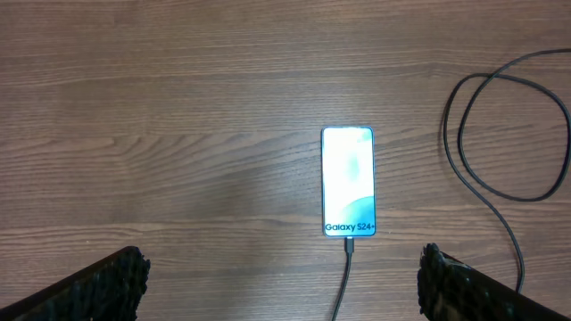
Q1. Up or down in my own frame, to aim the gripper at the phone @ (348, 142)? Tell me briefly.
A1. The gripper should go down.

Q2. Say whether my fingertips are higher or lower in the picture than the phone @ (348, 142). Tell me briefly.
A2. The fingertips are lower in the picture.

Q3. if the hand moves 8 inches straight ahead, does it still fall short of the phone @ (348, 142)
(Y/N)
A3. Y.

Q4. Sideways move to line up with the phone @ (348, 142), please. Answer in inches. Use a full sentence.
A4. Compared with the fingertips, the phone @ (348, 142) sits off to the side by 3.5 inches right.

